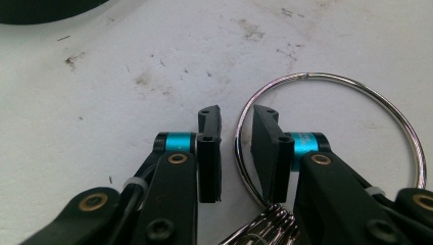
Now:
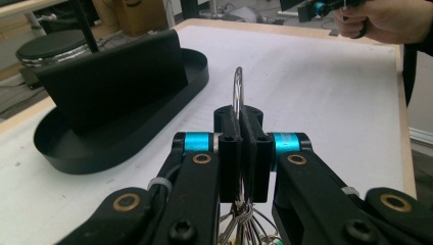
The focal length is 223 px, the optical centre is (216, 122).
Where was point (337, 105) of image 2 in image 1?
out of view
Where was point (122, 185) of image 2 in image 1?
[85, 45]
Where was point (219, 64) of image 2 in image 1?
out of view
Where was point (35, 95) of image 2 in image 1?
out of view
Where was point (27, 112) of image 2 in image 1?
out of view
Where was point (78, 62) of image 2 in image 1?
out of view
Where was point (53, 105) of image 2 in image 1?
out of view
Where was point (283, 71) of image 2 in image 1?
out of view
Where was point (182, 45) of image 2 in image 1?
out of view
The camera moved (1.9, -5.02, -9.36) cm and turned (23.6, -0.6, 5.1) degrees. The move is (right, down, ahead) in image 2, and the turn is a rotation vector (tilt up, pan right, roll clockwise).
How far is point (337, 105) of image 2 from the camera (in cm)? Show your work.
In image 1: out of view, so can't triangulate
Depth ≈ 31.5 cm
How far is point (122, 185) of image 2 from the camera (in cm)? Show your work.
In image 1: (85, 45)
Lens distortion: small
Without the rotation = (85, 45) rotated by (-23.6, 0.6, -5.1) degrees = (92, 151)
Disparity in y = 151 − 185 = -34 px
Pixels from centre = 151 − 122 = 29 px
Depth = (focal length × move down − pixels from centre × move ahead) / disparity = (223 × (-5.02) − 29 × (-9.36)) / (-34) = (-1119.46 − (-271.44)) / (-34) = -848.02 / (-34) = 24.9 cm
